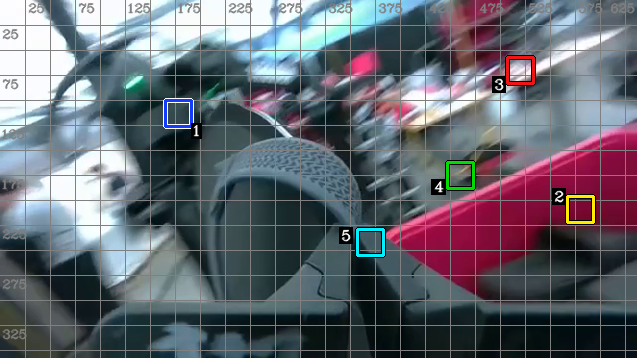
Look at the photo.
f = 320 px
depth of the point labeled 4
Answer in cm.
Its depth is about 246.4 centimeters.
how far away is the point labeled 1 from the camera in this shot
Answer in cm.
About 31.2 centimeters from the camera.
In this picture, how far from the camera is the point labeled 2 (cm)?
Approximately 46.0 centimeters.
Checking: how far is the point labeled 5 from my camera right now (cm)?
Roughly 8.9 centimeters.
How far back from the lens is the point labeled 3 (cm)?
Roughly 236.0 centimeters.
